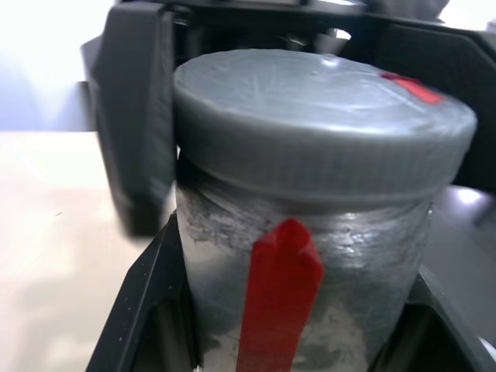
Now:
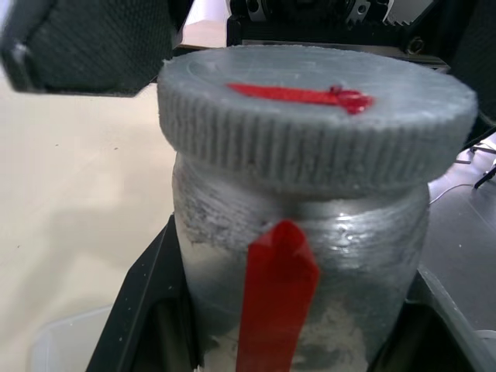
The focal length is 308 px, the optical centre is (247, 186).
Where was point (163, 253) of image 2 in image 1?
on the gripper
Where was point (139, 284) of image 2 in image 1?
on the gripper
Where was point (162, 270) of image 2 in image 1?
on the gripper
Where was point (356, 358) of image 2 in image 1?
on the gripper
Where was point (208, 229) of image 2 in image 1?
moved
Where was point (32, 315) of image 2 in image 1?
out of view
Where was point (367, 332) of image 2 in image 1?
on the gripper
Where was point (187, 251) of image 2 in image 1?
on the gripper
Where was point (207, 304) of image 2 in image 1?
on the gripper
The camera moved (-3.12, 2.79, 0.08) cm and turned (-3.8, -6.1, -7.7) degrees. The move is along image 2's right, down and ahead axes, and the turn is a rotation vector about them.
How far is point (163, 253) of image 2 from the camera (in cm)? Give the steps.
Match in image 1: it moves with the camera, so can't triangulate
Depth: about 6.7 cm
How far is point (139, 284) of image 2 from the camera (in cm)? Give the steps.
Match in image 1: it moves with the camera, so can't triangulate
Depth: about 6.1 cm
